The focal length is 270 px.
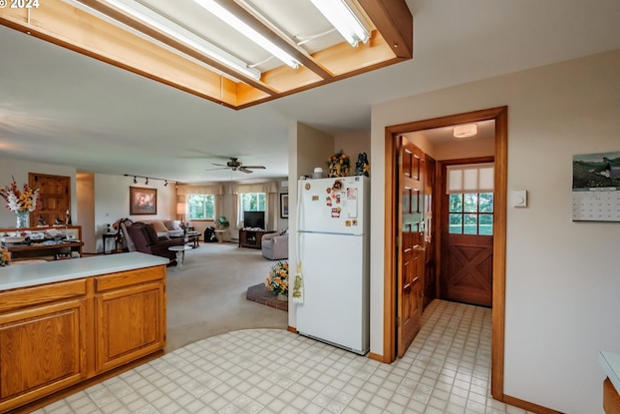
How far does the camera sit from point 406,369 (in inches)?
87.5

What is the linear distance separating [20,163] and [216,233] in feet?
18.2

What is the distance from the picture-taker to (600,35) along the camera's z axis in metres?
1.42

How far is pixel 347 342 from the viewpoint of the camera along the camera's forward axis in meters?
2.48

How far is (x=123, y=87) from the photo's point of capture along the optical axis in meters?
2.12

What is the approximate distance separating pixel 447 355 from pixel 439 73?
240cm

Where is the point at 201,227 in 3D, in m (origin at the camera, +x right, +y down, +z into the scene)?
(-4.22, 0.82, 10.48)

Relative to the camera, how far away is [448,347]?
2575 mm

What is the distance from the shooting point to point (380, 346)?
7.77ft

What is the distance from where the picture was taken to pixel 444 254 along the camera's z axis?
3.87 m

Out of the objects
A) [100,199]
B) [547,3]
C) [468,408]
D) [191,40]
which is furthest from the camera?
[100,199]

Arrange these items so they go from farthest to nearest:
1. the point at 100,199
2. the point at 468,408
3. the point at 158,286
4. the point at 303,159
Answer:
the point at 100,199, the point at 303,159, the point at 158,286, the point at 468,408

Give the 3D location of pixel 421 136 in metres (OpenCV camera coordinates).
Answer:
(1.35, -0.85, 3.22)

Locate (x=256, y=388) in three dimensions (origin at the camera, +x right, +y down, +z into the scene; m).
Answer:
(-0.39, 1.34, 1.97)

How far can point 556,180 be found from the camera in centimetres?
172

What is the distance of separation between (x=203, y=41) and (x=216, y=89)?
2.66 feet

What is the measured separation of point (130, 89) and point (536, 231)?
125 inches

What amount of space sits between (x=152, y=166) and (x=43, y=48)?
17.0 ft

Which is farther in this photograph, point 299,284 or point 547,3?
point 299,284

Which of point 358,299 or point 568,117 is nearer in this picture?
point 568,117

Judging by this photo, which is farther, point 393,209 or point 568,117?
point 393,209

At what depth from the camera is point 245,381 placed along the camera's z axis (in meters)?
2.05

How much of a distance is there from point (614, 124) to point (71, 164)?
27.5 ft
